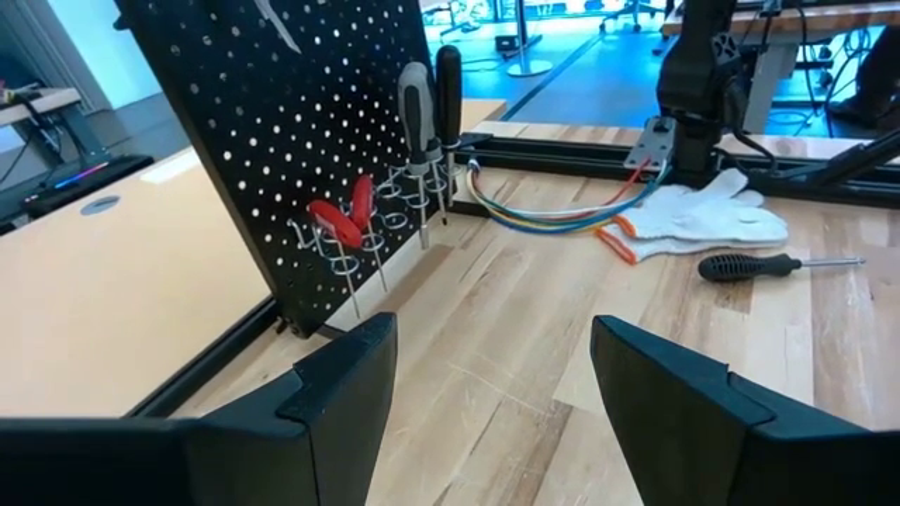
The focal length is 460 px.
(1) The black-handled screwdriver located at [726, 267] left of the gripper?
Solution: no
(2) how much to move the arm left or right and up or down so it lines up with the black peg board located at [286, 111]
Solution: left 15.3 cm and up 4.0 cm
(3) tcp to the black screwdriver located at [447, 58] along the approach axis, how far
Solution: 41.8 cm
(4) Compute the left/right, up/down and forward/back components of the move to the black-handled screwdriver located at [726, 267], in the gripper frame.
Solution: right 25.4 cm, down 10.5 cm and forward 31.6 cm
